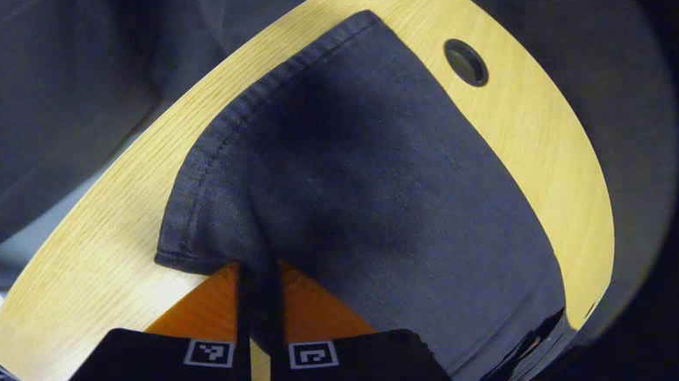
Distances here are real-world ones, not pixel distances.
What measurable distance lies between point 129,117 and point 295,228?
753 mm

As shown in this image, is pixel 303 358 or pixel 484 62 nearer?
pixel 303 358

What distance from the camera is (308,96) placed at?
0.533 ft

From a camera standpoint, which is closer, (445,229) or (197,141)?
(197,141)

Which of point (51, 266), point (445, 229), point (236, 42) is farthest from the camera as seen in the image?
point (236, 42)

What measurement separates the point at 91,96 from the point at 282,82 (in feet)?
1.863

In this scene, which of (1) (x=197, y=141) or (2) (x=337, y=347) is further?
(1) (x=197, y=141)

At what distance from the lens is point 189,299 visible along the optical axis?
0.098 meters

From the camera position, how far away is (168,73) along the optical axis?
1.822 ft

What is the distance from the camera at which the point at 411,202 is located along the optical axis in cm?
18.4

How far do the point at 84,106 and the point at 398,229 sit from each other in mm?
676

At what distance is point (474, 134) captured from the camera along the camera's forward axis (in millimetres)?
210

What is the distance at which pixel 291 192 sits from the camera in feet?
0.515

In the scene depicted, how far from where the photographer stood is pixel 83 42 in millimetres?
258

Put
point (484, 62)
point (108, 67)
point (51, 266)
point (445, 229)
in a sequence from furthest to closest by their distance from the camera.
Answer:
1. point (108, 67)
2. point (484, 62)
3. point (445, 229)
4. point (51, 266)

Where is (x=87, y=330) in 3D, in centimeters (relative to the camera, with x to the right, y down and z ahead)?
(-14.7, 11.7, 10.3)

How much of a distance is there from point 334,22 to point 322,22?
0.010 m

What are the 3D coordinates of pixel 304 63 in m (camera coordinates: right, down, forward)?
(-0.019, -0.092, 0.161)

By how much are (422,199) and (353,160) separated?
58 mm

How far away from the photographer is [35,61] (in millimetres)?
192

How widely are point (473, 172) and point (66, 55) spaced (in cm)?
61.6

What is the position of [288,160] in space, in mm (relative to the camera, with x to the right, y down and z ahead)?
(-29, -19, 157)

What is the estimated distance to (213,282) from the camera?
11.6 cm
